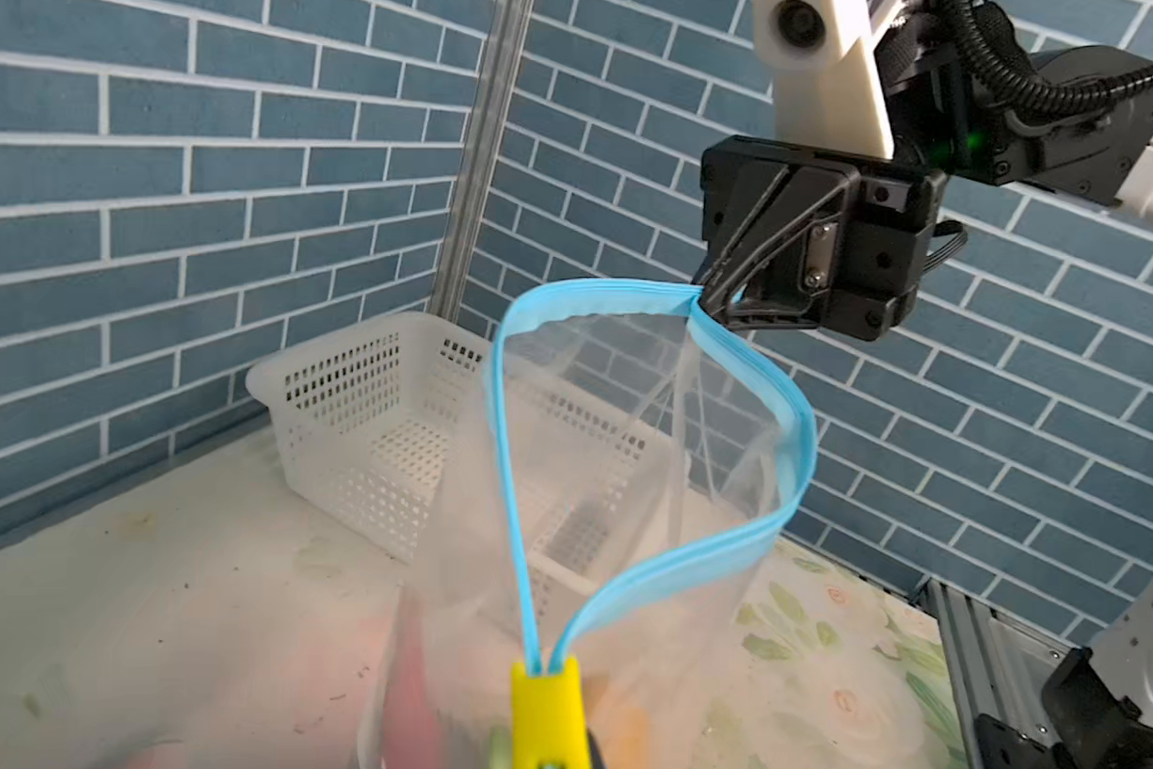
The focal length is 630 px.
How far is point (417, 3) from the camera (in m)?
0.63
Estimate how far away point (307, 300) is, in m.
0.67
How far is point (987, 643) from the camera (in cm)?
71.9
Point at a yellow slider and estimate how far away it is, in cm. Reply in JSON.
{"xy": [549, 728], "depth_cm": 8.3}
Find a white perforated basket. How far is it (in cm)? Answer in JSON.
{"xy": [379, 410], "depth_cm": 68.1}
